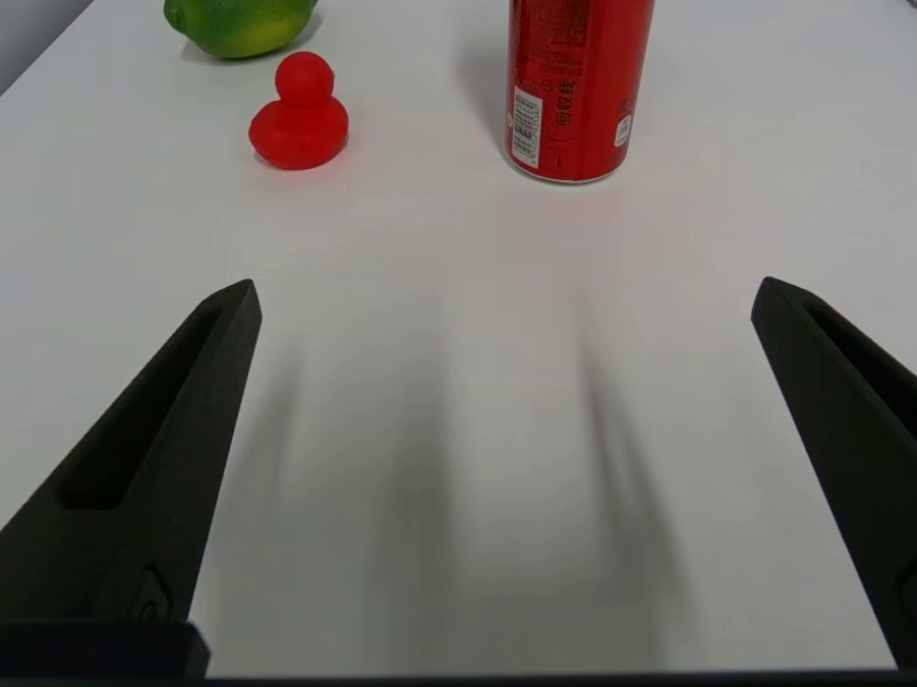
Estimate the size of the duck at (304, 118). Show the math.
True size ≈ 5.1 cm
Edges: (280, 169), (330, 67)
Apparent size = √((330 - 280)² + (169 - 67)²) = 114 px
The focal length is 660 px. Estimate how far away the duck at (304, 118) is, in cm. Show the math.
Depth = focal length · true size / apparent size = 660 · 5.1 / 114 = 29.5 cm
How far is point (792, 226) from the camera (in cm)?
27.8
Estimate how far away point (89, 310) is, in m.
0.249
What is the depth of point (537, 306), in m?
0.248
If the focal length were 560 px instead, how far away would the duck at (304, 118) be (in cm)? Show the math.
Depth = focal length · true size / apparent size = 560 · 5.1 / 114 = 25.1 cm
